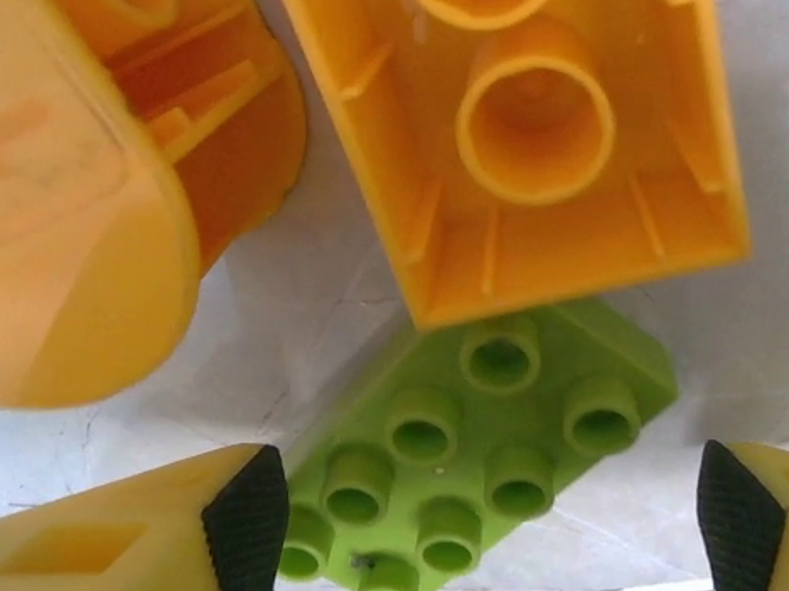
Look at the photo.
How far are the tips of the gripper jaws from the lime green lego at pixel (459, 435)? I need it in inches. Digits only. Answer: 0.5
